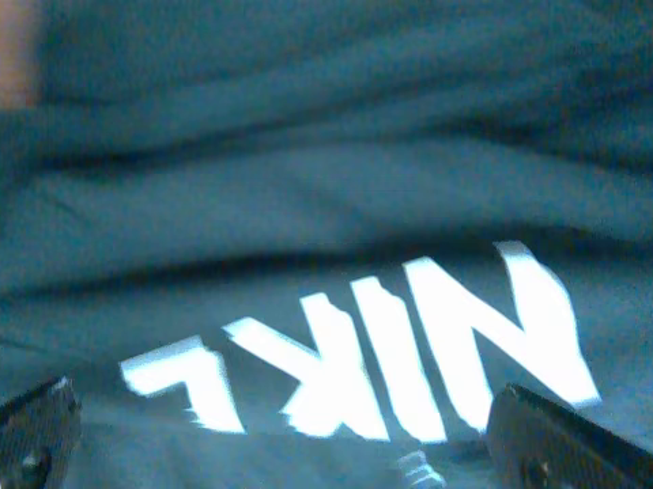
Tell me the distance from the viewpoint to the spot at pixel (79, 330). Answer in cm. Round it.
25
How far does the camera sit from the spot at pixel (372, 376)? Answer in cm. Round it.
26
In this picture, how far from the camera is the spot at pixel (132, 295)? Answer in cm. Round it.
26
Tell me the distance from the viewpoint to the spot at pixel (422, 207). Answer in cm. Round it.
27
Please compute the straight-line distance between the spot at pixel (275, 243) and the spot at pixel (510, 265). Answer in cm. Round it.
13
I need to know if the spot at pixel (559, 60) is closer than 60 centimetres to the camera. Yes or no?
yes
